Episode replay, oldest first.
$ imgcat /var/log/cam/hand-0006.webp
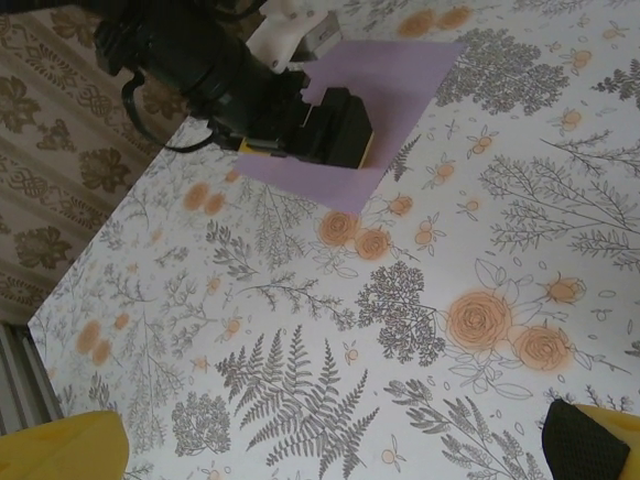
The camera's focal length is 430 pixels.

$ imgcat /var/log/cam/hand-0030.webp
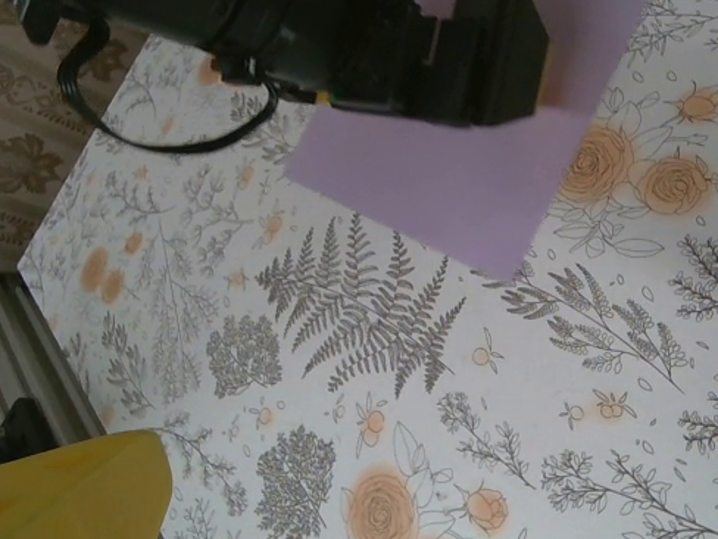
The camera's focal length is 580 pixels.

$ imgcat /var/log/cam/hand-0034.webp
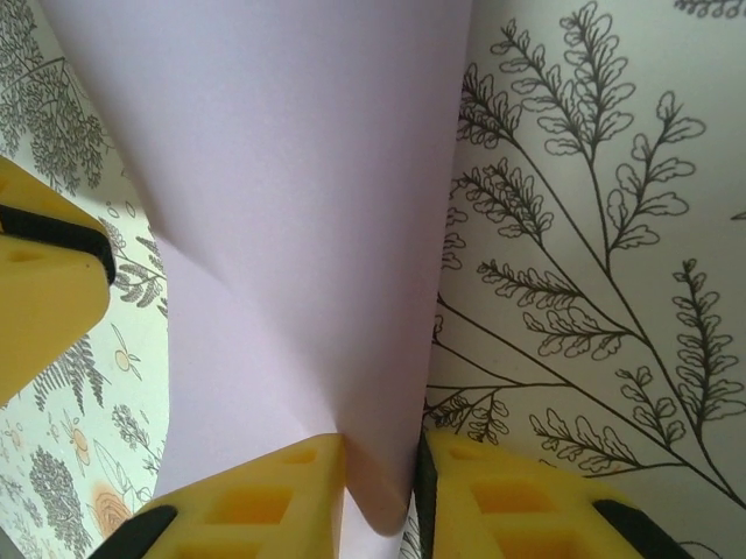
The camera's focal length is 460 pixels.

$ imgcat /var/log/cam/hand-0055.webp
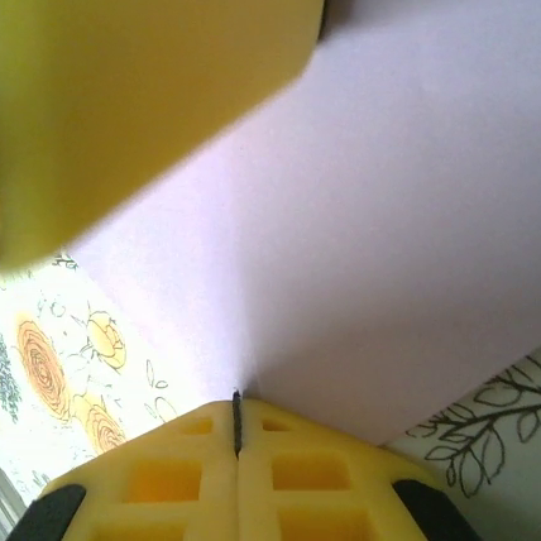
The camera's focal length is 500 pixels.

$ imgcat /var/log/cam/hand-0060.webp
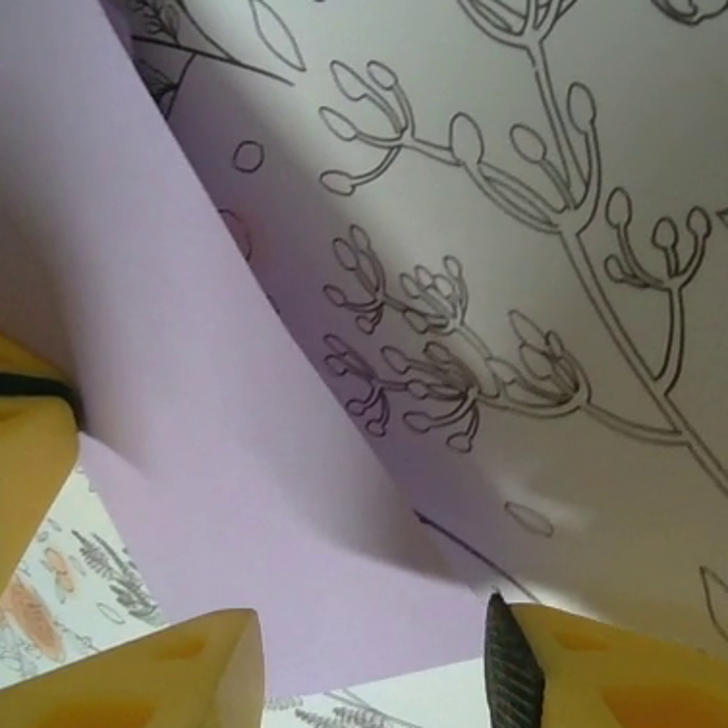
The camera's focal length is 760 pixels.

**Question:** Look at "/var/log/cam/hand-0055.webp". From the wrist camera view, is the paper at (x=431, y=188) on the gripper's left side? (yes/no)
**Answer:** No

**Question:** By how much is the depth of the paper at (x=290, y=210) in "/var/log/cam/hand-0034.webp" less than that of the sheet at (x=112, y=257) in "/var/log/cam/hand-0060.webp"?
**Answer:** 1.3in

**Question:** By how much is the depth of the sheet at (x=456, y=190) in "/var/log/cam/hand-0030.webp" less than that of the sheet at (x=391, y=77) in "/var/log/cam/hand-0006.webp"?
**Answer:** 4.6in

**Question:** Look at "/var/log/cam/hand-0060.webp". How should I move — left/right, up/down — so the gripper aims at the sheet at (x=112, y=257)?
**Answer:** Left 1.8in, then up 1.2in

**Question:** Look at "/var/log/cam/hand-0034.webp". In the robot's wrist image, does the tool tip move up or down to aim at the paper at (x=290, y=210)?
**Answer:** Up

